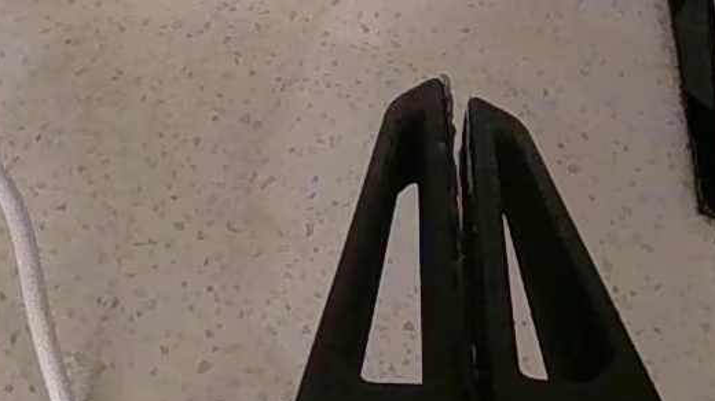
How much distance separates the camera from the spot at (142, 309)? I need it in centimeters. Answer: The depth is 30.0cm.
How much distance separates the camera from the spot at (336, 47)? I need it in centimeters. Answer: The depth is 36.1cm.
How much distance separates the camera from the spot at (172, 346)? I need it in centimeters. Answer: The depth is 29.5cm.
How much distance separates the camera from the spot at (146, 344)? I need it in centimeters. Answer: The depth is 29.5cm.
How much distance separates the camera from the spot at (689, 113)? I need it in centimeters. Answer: The depth is 35.4cm.
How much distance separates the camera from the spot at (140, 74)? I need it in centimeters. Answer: The depth is 34.7cm.
